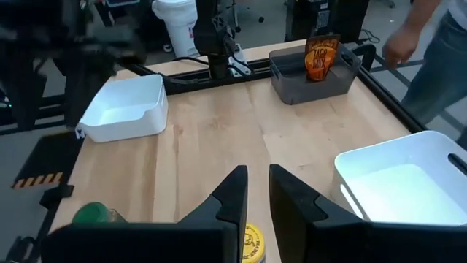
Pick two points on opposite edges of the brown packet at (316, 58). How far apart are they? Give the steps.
Actual size ≈ 7.6 cm
Endpoints: (305, 58), (334, 58)
Size in the image = 334 − 305 = 29 px
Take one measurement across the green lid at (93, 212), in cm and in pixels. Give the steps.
Actual size ≈ 4.5 cm
Endpoints: (76, 212), (109, 212)
Size in the image = 109 − 76 = 33 px
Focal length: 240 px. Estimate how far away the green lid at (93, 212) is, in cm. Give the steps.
Distance from the camera = focal length × actual size / size in the image = 240 × 4.5 / 33 = 32.7 cm
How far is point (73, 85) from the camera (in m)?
0.234
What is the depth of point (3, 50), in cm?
22.8
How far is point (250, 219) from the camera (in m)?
0.398
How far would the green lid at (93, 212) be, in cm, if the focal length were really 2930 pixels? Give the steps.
Distance from the camera = focal length × actual size / size in the image = 2930 × 4.5 / 33 = 399.5 cm
